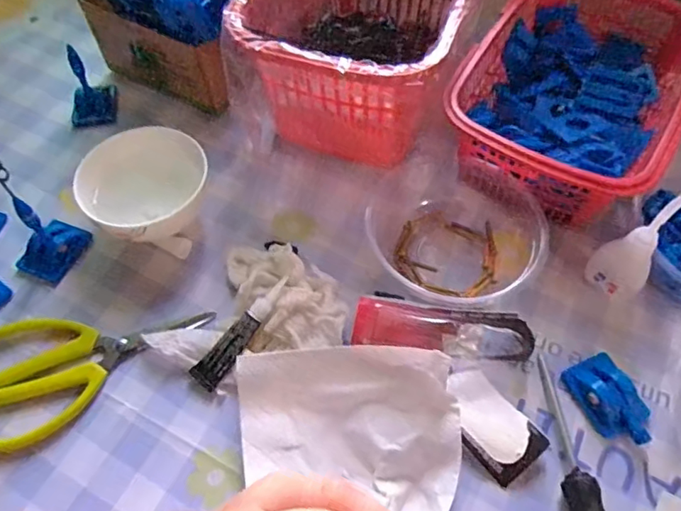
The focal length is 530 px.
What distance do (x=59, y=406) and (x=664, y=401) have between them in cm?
36.9

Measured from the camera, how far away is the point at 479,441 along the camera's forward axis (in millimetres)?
308

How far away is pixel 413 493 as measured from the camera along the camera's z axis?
0.297 metres

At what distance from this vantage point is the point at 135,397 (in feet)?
1.076

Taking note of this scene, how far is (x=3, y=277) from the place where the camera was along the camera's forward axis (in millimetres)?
364

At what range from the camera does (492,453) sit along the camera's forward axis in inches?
12.01

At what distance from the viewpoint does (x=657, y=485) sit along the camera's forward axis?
29.9cm

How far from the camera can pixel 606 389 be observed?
31.7 centimetres

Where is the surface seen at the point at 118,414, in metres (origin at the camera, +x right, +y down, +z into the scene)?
(-0.134, 0.096, 0.322)

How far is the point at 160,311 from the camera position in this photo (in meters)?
0.355

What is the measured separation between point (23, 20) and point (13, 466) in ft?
1.381

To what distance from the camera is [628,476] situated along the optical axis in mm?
303

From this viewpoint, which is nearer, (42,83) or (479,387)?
(479,387)

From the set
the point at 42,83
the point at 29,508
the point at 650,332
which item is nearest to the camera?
the point at 29,508

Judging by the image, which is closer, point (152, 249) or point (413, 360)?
point (413, 360)

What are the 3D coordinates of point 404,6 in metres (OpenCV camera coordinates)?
(0.060, -0.232, 0.489)

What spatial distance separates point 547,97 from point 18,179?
1.384 feet

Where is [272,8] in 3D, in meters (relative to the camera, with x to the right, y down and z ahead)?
(-0.051, -0.184, 0.391)

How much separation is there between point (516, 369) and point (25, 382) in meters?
0.304

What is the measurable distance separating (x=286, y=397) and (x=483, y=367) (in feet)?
0.414

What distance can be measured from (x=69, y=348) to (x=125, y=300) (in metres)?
0.046

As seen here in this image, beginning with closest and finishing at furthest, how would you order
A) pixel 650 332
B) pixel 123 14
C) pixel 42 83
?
pixel 650 332, pixel 123 14, pixel 42 83

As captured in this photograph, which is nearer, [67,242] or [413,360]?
[413,360]
